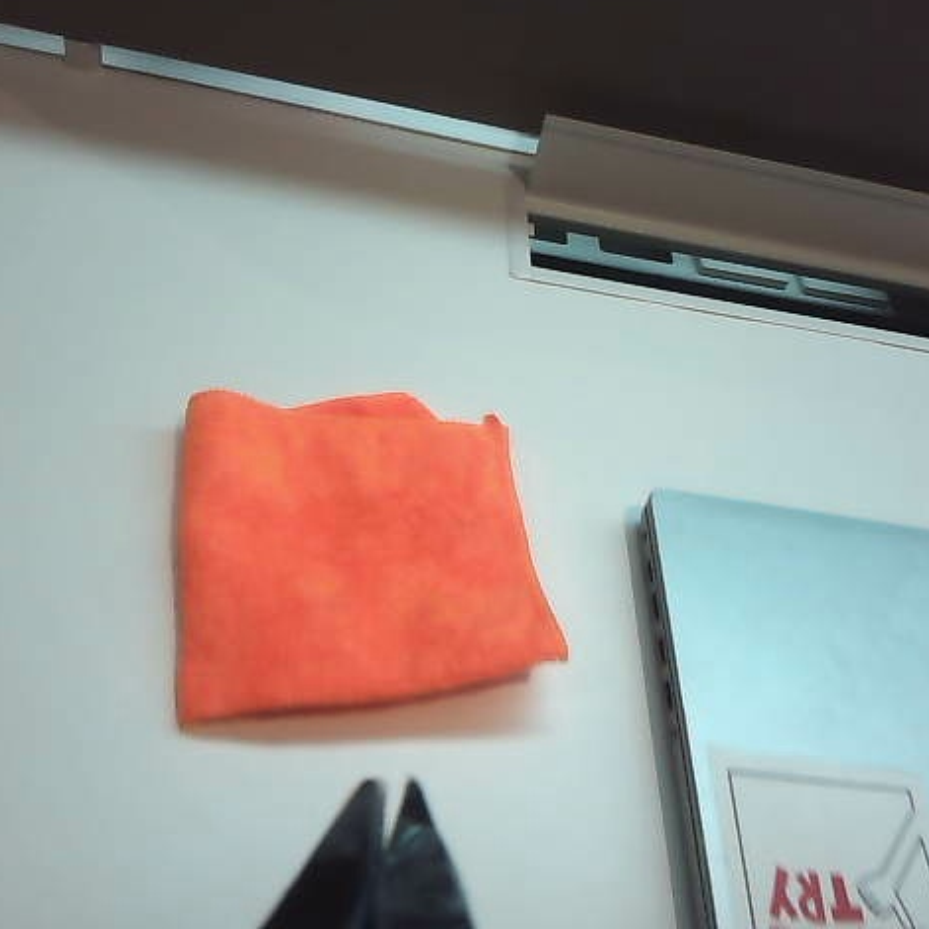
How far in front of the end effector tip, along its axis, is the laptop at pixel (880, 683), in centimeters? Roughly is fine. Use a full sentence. The forward offset of the laptop at pixel (880, 683) from the gripper's fingertips along the gripper's axis is 23 cm.
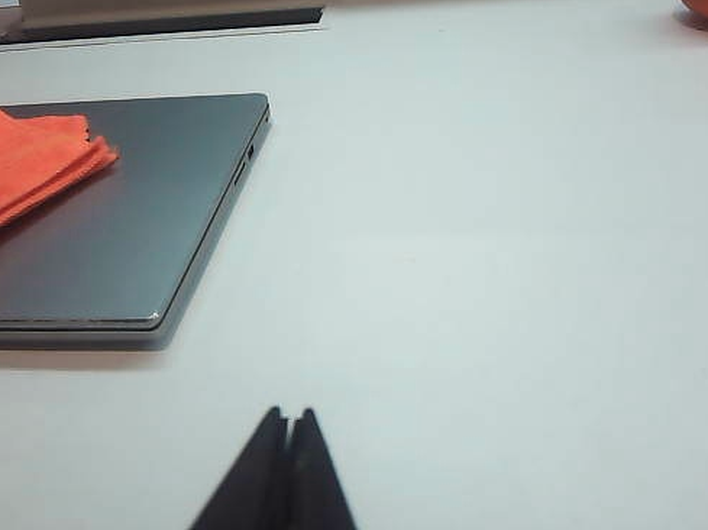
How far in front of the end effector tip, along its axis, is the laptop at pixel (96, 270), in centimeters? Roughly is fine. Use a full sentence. The forward offset of the laptop at pixel (96, 270) from the gripper's fingertips along the gripper's axis is 19 cm.
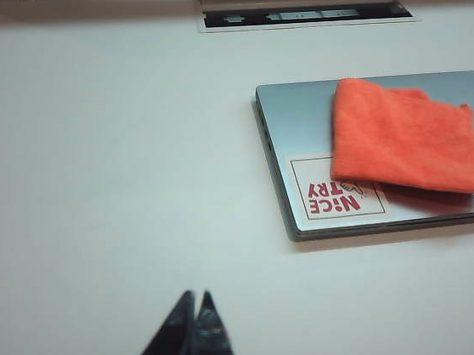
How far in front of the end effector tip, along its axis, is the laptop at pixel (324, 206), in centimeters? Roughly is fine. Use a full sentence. The forward offset of the laptop at pixel (324, 206) from the gripper's fingertips along the gripper's axis is 24 cm.
